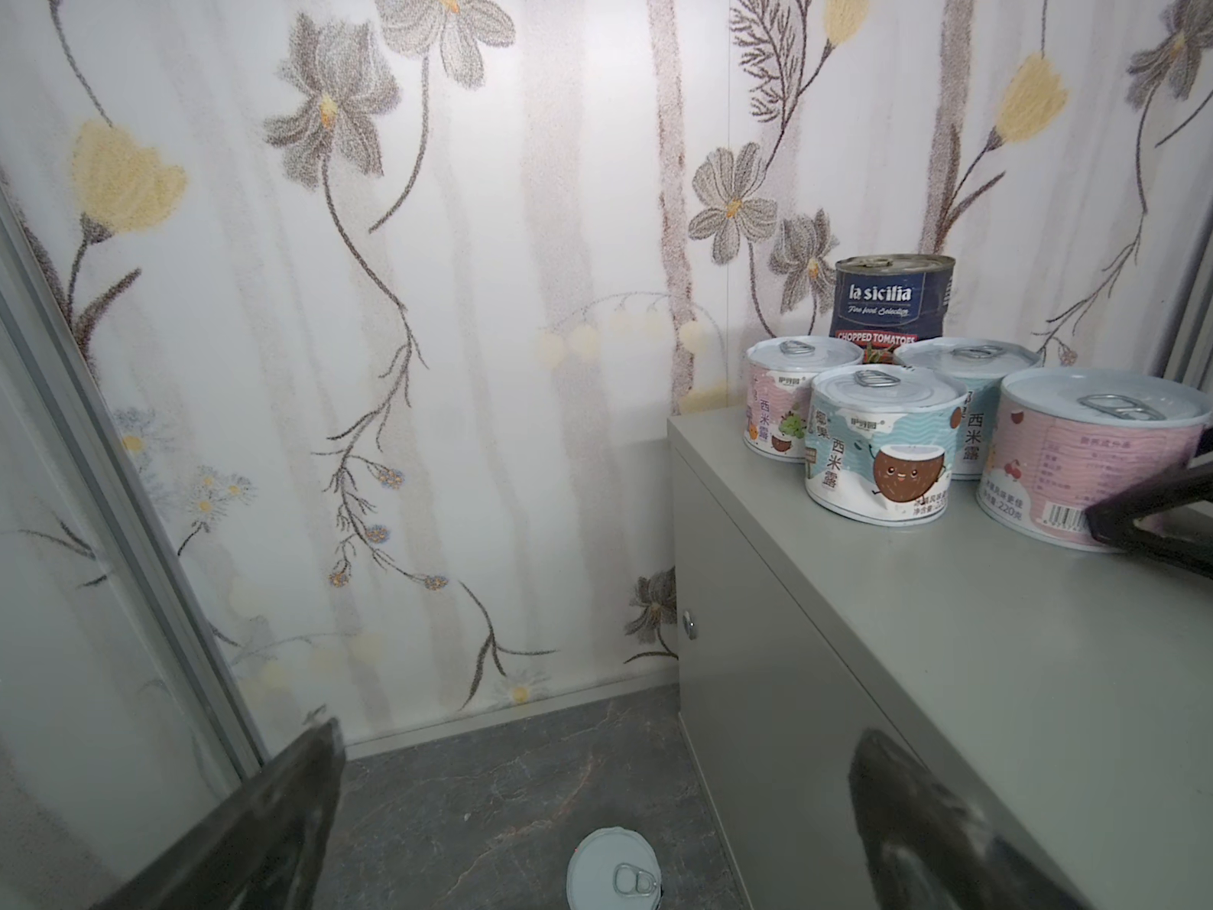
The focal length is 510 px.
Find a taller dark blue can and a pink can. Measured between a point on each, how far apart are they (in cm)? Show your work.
Taller dark blue can: pixel (894, 291), depth ≈ 33.5 cm
Pink can: pixel (1088, 428), depth ≈ 22.6 cm
Offset in the image plane ≈ 9.1 cm
Depth offset = 33.5 − 22.6 = 10.9 cm
Distance = √(offset in the image plane² + depth offset²) = √(9.1² + 10.9²) = 14.2 cm
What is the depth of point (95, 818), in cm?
41.7
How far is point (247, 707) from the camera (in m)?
0.581
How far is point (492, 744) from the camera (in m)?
0.584
